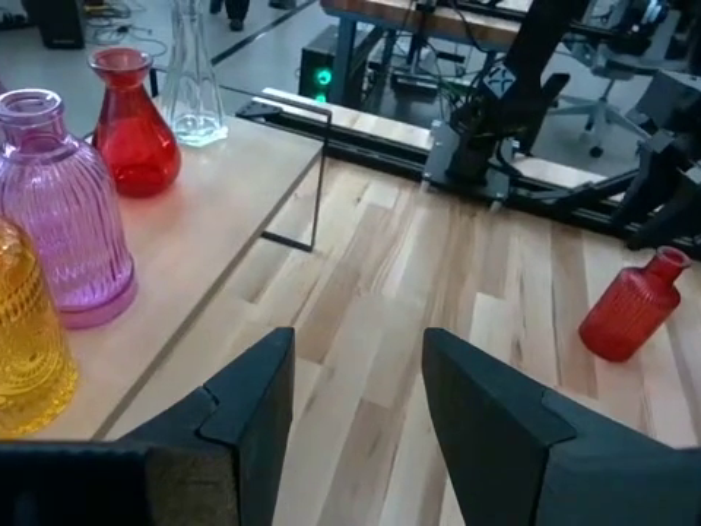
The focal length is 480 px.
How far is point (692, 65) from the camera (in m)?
2.578
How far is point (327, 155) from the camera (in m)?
0.751
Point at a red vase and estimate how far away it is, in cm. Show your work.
Pixel: (630, 301)
Opposite edges: (595, 353), (680, 251)
Apparent size = sqrt((680 - 595)^2 + (353 - 251)^2) = 133 px
True size ≈ 13.1 cm
Depth = focal length * true size / apparent size = 480 * 13.1 / 133 = 47.3 cm
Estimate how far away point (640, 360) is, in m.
0.509
